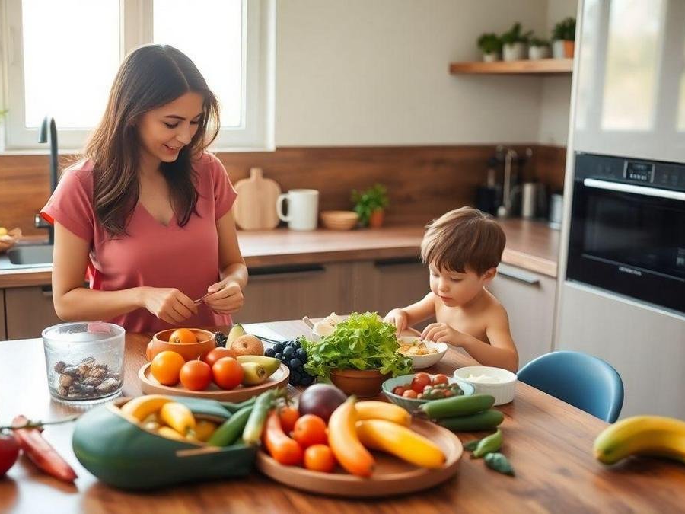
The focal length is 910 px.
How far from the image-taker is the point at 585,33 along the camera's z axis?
3.21m

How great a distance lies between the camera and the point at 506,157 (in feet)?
14.0

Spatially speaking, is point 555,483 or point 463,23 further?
point 463,23

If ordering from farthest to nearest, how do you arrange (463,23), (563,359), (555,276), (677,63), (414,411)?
(463,23)
(555,276)
(677,63)
(563,359)
(414,411)

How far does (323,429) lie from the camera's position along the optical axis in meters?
1.45

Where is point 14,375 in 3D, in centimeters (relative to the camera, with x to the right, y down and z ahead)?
(-69, 25, 190)

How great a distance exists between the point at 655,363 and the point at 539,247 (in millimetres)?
764

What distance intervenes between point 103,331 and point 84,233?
0.42 m

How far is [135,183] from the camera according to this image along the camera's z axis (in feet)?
7.26

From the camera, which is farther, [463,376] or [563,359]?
[563,359]

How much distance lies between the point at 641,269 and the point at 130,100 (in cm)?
182

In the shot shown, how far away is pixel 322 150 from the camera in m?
3.94

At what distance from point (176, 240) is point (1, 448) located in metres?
0.95

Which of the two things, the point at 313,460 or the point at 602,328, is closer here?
the point at 313,460

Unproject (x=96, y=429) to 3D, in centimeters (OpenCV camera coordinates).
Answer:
(-38, 26, 138)

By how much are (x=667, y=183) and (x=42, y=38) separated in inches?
91.6

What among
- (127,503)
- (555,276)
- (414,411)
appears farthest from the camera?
(555,276)

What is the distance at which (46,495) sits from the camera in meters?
1.35

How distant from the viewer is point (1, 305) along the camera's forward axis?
287 cm

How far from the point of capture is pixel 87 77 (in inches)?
140

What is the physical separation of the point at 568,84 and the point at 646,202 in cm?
128

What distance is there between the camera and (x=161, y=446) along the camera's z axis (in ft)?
4.46

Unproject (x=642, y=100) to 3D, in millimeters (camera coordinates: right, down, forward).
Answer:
(975, -509, 2988)
